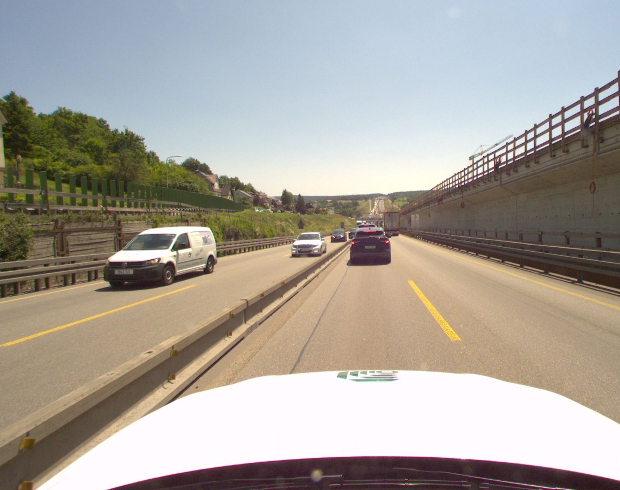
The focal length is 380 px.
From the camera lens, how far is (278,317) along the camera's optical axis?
6856 millimetres

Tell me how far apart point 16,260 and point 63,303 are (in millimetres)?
4023

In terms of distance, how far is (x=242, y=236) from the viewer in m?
34.1

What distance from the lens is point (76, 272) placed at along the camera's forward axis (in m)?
13.6

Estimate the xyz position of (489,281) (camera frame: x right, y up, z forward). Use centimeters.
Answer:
(492, -99, 970)

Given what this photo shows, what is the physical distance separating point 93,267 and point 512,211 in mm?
22130

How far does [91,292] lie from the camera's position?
11.4 m

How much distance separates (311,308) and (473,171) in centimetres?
2423

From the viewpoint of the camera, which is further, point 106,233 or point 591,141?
point 106,233

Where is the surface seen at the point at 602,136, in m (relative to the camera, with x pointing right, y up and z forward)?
(10.01, 3.64, 11.42)

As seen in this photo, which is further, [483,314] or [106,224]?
[106,224]

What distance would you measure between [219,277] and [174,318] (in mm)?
6247

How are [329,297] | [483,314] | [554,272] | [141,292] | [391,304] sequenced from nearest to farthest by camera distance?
[483,314], [391,304], [329,297], [141,292], [554,272]

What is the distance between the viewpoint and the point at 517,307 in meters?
6.56

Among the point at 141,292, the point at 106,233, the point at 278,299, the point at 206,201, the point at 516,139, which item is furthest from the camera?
the point at 206,201

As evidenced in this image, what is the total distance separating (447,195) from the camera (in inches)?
1461

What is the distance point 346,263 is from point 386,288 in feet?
24.5

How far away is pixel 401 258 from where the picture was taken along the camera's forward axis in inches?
728

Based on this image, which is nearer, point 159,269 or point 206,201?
point 159,269

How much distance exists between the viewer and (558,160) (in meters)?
14.5

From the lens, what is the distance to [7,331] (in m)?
7.13

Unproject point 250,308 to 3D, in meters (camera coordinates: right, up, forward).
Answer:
(-0.91, -1.01, 6.36)

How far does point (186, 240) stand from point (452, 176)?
28132 mm
